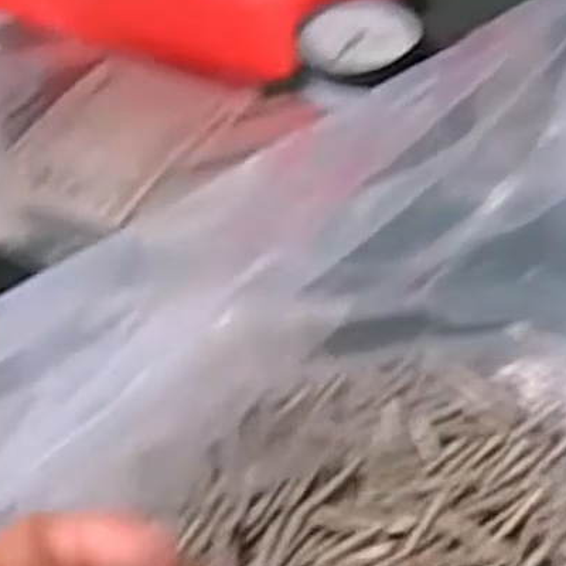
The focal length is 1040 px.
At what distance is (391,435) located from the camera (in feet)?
1.312

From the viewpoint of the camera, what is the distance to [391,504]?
376mm

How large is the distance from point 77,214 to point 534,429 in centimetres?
22.9

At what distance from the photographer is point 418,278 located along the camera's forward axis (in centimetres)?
41.9

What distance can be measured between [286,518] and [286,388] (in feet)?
0.192

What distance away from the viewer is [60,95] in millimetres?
556

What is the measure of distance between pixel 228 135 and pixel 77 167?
0.075 metres

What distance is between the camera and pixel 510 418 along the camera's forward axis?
0.405 metres

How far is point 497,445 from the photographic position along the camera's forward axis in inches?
15.58

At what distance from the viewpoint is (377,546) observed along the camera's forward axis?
1.222 feet

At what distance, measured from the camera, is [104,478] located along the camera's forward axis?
39.8cm

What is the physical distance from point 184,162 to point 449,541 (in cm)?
22.2

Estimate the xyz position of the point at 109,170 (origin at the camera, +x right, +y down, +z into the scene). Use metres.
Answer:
(-0.083, -0.054, 0.507)

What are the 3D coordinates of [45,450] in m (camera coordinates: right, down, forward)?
(-0.087, 0.062, 0.391)

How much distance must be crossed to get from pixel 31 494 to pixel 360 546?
12.0 cm

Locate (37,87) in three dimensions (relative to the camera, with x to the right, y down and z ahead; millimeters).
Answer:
(-129, -103, 560)

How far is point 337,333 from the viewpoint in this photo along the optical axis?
1.417 ft
